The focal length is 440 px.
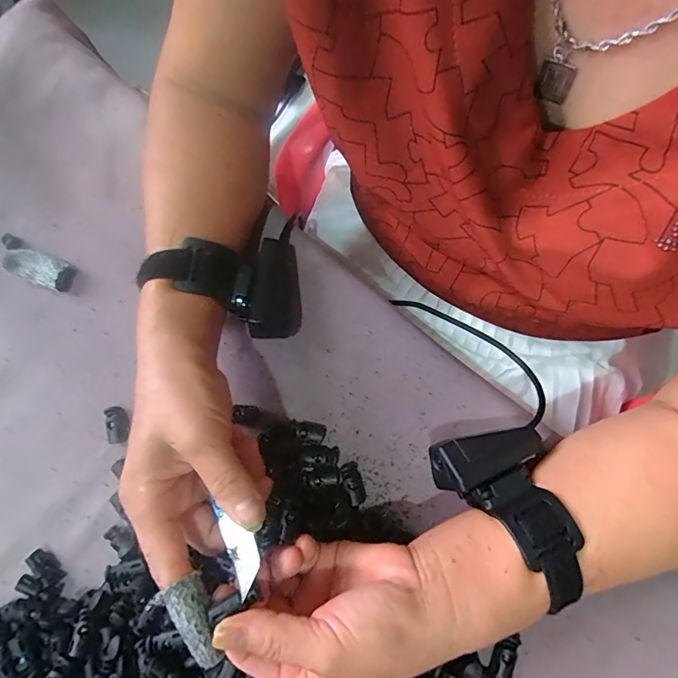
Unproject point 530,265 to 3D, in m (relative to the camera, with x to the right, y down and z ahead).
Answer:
(0.107, -0.041, 0.246)

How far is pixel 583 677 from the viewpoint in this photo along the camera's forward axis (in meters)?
0.29

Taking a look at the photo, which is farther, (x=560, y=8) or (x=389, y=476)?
(x=389, y=476)

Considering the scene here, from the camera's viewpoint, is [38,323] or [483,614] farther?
[38,323]

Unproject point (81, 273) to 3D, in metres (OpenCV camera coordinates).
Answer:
(-0.212, -0.054, 0.363)

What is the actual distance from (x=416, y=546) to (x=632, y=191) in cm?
21.8

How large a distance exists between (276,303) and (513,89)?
0.629 ft

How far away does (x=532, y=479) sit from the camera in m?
0.28

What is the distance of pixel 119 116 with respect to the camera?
1.281 feet

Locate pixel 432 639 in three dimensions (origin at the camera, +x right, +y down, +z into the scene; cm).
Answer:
(4.6, 14.9, 21.8)

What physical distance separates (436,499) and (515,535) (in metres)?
0.08

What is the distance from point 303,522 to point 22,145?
395 mm

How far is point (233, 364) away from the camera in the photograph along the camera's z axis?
0.34 m

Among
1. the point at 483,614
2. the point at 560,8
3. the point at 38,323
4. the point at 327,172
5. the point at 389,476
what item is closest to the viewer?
the point at 560,8

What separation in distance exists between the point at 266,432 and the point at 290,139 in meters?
0.27

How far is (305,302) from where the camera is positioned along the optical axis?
347 millimetres

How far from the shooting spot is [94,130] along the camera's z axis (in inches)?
15.25

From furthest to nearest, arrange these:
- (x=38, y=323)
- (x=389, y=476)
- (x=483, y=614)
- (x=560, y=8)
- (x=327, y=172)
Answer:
(x=327, y=172) > (x=38, y=323) > (x=389, y=476) > (x=483, y=614) > (x=560, y=8)

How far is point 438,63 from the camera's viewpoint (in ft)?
0.65

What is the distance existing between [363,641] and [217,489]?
0.335 feet

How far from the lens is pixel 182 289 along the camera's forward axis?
28.2cm

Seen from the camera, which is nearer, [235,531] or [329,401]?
[235,531]

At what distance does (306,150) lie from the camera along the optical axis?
41.9 cm
